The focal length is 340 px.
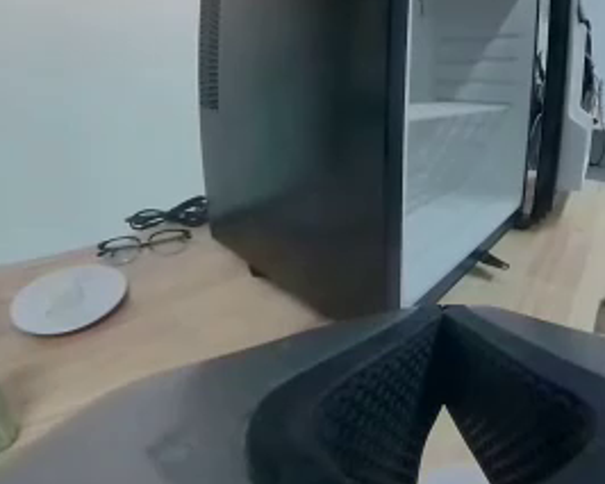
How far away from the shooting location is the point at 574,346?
0.07 m

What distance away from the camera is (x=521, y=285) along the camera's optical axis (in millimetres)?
403

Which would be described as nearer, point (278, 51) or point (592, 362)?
point (592, 362)

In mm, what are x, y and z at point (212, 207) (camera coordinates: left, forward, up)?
(131, 530, 46)

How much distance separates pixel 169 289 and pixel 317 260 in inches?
8.99

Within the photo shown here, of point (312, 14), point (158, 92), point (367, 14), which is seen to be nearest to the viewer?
point (367, 14)

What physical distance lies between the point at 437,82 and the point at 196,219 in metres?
0.51

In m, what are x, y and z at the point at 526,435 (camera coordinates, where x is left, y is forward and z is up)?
(-0.049, 0.073, -0.052)

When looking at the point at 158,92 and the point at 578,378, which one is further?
the point at 158,92

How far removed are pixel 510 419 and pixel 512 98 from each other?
556 millimetres

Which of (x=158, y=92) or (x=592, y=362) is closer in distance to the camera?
(x=592, y=362)

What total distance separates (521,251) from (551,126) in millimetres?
222

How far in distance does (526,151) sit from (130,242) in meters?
0.68

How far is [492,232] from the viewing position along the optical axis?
45.1 cm

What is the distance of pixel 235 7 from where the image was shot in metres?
0.35

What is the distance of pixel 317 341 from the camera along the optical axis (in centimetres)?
10.0

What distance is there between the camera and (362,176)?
273mm

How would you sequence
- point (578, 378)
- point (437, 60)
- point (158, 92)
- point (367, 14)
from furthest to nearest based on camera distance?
1. point (158, 92)
2. point (437, 60)
3. point (367, 14)
4. point (578, 378)

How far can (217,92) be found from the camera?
42.7cm

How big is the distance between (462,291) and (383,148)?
0.849ft

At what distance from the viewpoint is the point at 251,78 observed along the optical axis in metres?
0.36

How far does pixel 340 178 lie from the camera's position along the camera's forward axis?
295 mm

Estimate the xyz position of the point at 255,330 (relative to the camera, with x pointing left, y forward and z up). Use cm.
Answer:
(5.2, 40.4, -9.6)
